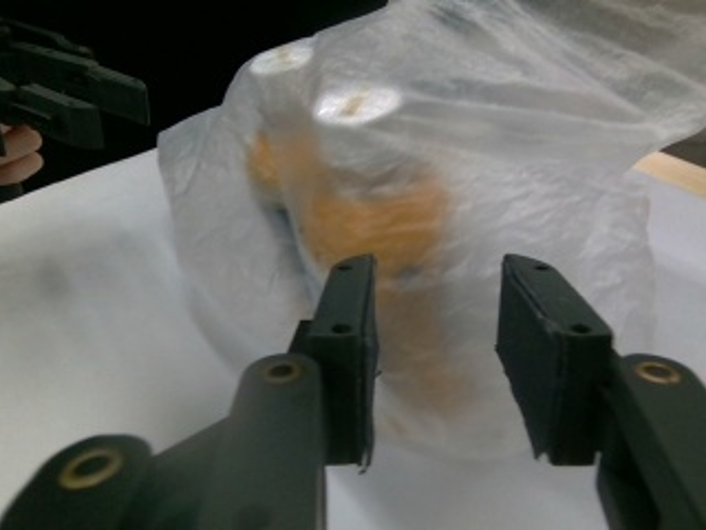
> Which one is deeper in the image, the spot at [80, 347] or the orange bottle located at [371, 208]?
the spot at [80, 347]
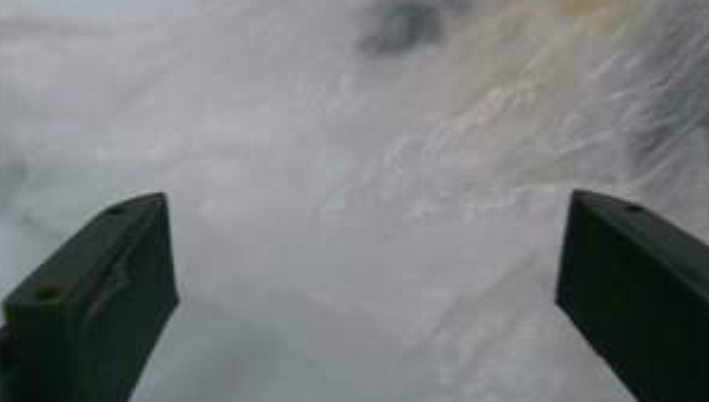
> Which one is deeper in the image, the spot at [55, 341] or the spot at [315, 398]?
the spot at [315, 398]
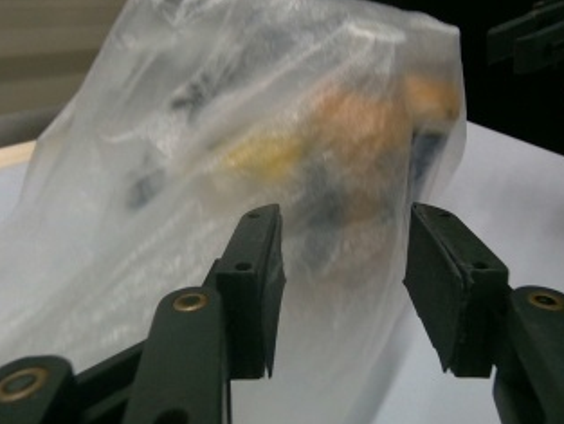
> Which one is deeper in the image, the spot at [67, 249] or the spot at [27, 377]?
the spot at [67, 249]
